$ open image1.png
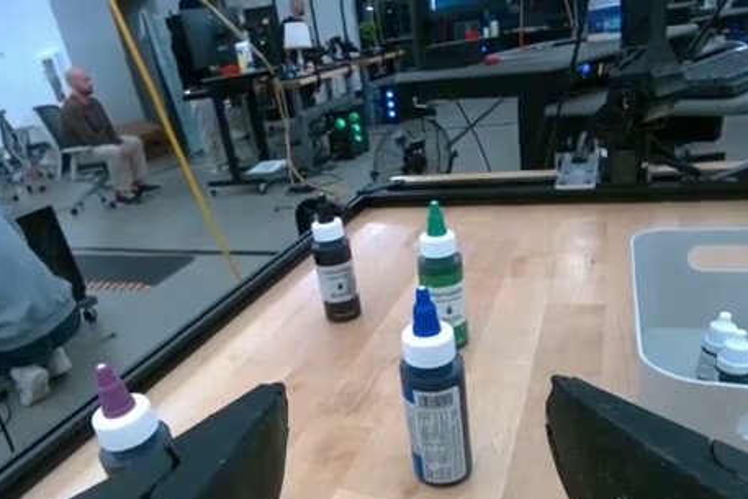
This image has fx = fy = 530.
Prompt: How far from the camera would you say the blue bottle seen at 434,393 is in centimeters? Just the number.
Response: 27.6

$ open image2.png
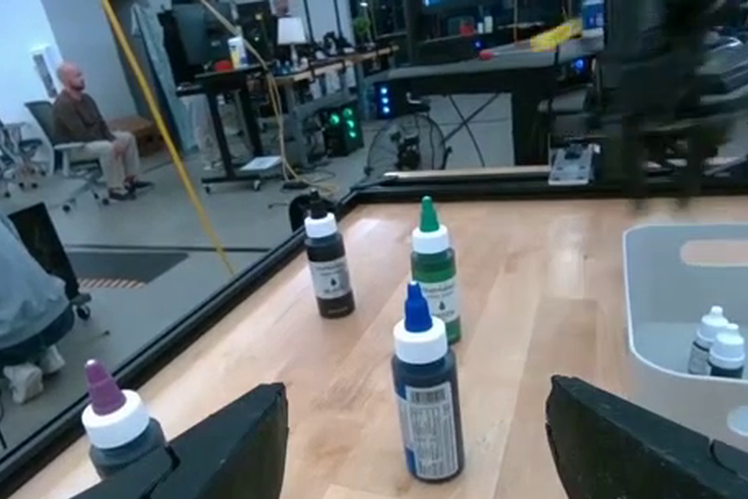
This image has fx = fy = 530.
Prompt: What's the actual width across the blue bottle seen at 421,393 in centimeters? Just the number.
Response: 3.3

